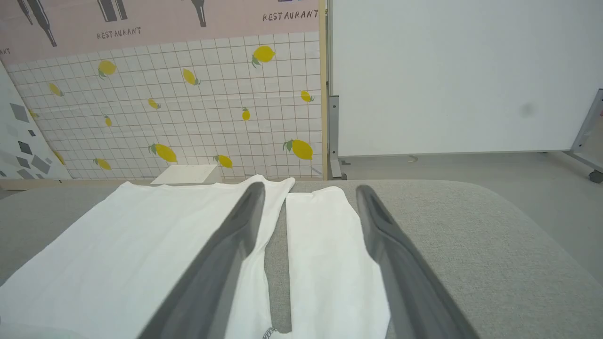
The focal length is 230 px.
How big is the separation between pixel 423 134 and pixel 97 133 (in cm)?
145.7

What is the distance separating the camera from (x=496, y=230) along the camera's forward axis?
31.0 centimetres

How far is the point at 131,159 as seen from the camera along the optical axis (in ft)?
3.420

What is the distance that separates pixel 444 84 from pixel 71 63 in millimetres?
1471

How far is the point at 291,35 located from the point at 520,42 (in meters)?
0.880

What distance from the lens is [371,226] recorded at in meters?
0.085

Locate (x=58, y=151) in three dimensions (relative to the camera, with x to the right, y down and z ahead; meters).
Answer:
(-1.153, -0.084, 1.051)

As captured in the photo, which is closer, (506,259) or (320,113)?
(506,259)

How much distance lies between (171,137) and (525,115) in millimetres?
1532

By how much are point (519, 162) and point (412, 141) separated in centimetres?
55.3

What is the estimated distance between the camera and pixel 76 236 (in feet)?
1.122

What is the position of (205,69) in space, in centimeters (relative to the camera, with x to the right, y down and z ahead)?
(-34.2, -35.4, 81.7)

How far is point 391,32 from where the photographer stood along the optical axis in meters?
0.869

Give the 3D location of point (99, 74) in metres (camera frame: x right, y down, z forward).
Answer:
(-0.769, -0.359, 0.850)

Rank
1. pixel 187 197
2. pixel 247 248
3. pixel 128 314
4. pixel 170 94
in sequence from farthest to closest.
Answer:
pixel 170 94 > pixel 187 197 > pixel 128 314 > pixel 247 248

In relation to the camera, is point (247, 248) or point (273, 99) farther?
point (273, 99)

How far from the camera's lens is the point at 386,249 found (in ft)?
0.250

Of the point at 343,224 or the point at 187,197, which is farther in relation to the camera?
the point at 187,197

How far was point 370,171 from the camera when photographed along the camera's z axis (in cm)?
116.4

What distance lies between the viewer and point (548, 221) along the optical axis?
76.3cm

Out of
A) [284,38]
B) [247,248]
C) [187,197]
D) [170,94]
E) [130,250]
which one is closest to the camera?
[247,248]

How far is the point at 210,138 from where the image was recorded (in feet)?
3.123
